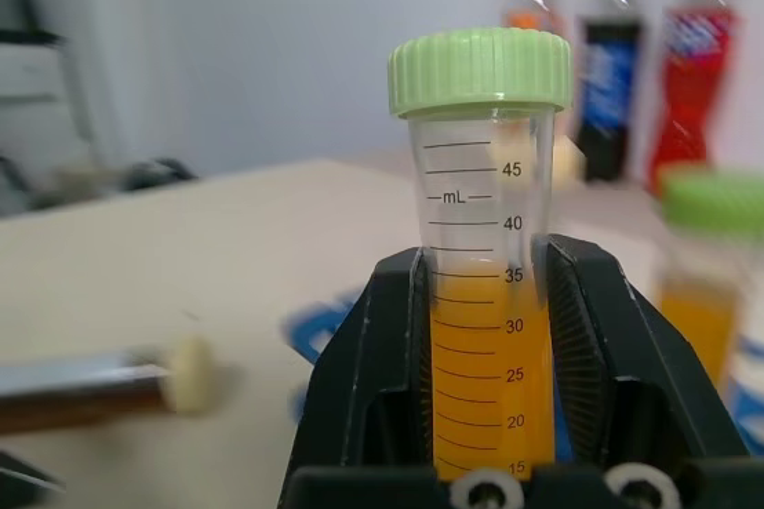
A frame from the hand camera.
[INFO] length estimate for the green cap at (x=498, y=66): 32 mm
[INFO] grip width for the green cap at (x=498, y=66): 12 mm
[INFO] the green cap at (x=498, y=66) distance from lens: 85 mm
